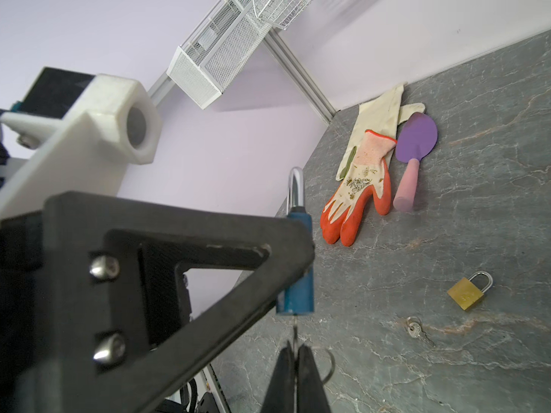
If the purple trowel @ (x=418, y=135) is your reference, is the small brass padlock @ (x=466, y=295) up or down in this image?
Down.
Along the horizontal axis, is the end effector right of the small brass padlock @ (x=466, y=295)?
Nope.
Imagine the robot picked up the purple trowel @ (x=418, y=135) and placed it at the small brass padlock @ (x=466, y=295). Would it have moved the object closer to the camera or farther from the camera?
Closer.
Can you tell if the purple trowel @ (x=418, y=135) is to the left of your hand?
Nope.
